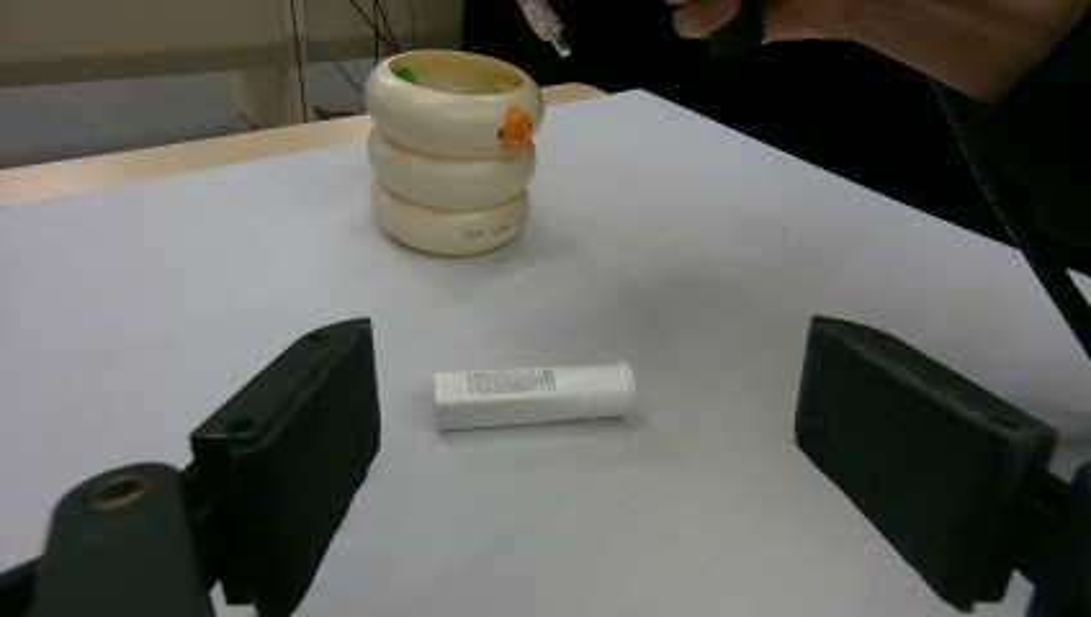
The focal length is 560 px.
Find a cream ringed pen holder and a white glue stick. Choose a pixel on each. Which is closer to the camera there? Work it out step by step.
Cream ringed pen holder: at (456, 106), depth ~ 28.8 cm
White glue stick: at (505, 397), depth ~ 23.8 cm
Comparison: 23.8 < 28.8
Closer: white glue stick
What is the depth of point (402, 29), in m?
1.619
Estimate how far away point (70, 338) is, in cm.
25.5
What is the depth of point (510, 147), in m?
0.303
